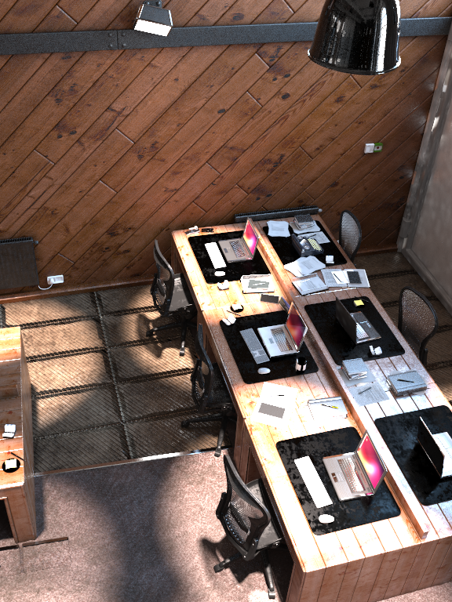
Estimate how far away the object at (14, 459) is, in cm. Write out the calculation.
Opposite edges: (14, 452), (6, 472)
Actual span ~ 15.9 cm
Apparent span = sqrt((14 - 6)**2 + (472 - 452)**2) = 22 px
Focal length ~ 700 px
Depth = focal length * actual span / apparent span = 700 * 15.9 / 22 = 505.9 cm
